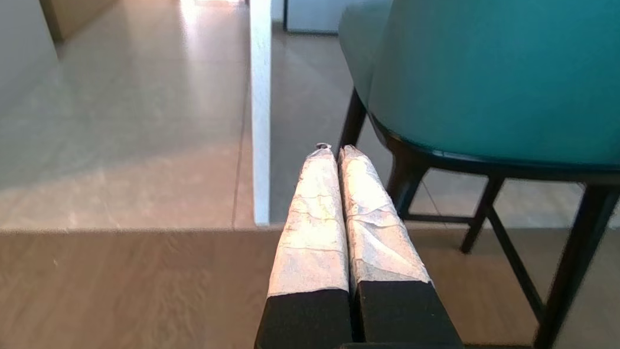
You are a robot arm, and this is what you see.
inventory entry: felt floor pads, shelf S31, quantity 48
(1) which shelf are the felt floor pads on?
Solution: shelf S31
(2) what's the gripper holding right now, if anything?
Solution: nothing
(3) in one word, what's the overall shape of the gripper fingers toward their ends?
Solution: tapered
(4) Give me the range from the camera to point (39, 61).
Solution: about 166.5 cm
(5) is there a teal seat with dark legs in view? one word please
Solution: yes
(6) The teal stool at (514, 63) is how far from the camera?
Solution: about 31.0 cm
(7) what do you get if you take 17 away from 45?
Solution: 45 minus 17 is 28.
